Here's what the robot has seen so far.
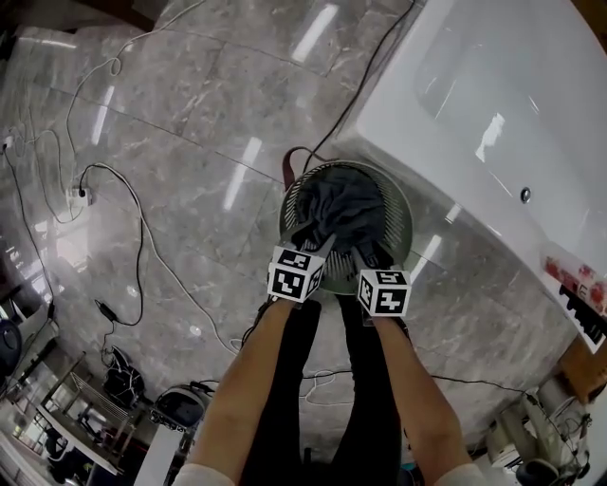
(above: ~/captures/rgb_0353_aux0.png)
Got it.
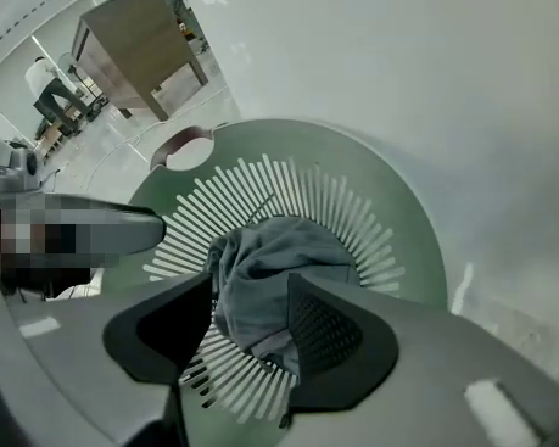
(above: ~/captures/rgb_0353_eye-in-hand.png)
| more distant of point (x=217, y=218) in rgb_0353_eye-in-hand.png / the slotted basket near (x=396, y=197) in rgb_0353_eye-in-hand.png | point (x=217, y=218) in rgb_0353_eye-in-hand.png |
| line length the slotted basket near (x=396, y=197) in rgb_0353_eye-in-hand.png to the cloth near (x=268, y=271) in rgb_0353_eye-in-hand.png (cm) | 17.3 |
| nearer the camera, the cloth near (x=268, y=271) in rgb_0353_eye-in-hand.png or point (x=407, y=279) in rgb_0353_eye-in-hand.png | point (x=407, y=279) in rgb_0353_eye-in-hand.png |
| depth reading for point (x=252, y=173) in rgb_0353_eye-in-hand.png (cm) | 29.0 |
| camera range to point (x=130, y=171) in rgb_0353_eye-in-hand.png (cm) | 73.3 |
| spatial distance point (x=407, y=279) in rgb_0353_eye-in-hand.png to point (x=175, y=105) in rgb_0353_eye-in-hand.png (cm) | 133.0 |
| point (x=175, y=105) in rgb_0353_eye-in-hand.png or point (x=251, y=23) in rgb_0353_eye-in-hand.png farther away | point (x=175, y=105) in rgb_0353_eye-in-hand.png |
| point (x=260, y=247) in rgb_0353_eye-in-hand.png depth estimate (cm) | 33.4 |
